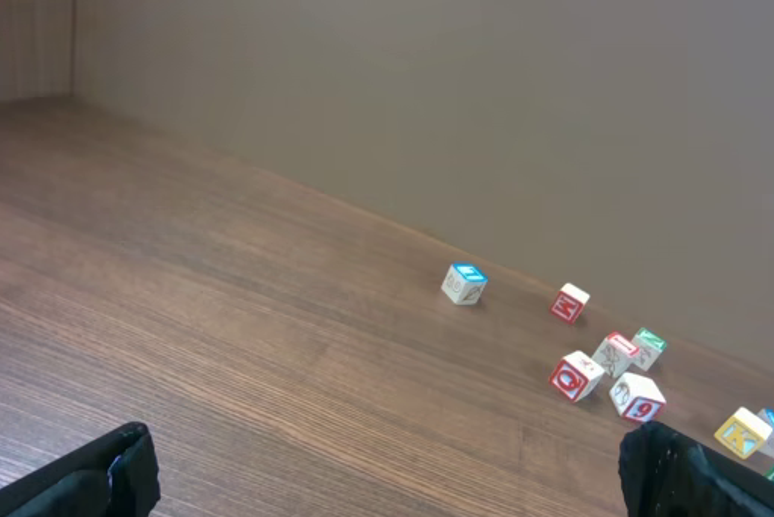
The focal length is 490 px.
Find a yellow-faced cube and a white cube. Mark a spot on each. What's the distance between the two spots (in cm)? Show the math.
Yellow-faced cube: at (745, 431), depth ≈ 43.7 cm
White cube: at (636, 396), depth ≈ 42.3 cm
Difference in the image plane ≈ 11.2 cm
Depth difference = 43.7 - 42.3 = 1.4 cm
Distance = √(difference in the image plane² + depth difference²) = √(11.2² + 1.4²) = 11.3 cm
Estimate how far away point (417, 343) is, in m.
0.425
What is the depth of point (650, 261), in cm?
59.7
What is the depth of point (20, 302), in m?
0.316
